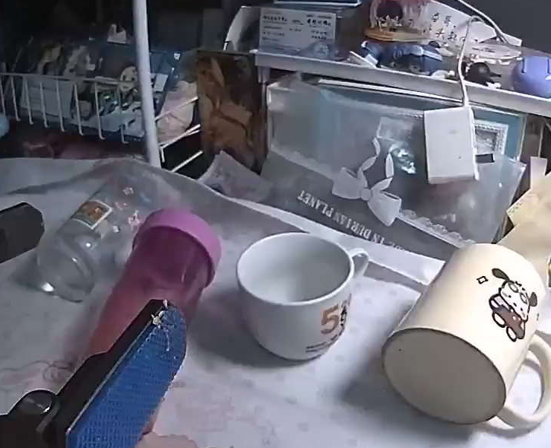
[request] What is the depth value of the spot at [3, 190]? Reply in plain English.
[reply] About 0.512 meters.
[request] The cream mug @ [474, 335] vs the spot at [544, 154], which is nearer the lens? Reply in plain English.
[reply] The cream mug @ [474, 335] is nearer the lens.
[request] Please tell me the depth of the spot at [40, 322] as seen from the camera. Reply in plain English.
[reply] Maybe 0.357 meters.
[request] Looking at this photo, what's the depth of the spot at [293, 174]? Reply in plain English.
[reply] About 0.439 meters.
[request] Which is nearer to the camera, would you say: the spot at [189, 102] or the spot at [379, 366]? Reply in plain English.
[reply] Should be the spot at [379, 366].
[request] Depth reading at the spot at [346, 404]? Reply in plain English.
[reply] Maybe 0.287 meters.
